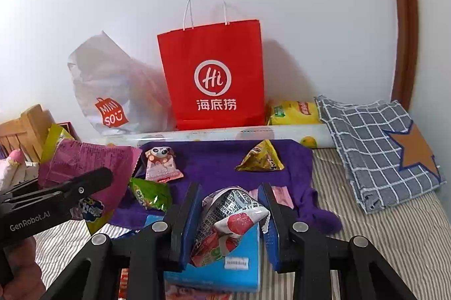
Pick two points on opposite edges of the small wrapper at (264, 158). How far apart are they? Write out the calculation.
Actual size ≈ 7.5 cm
Edges: (243, 170), (276, 153)
Size in pixels = sqrt((276 - 243)^2 + (170 - 153)^2) = 37 px
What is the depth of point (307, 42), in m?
0.48
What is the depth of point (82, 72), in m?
0.36
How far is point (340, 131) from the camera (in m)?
0.36
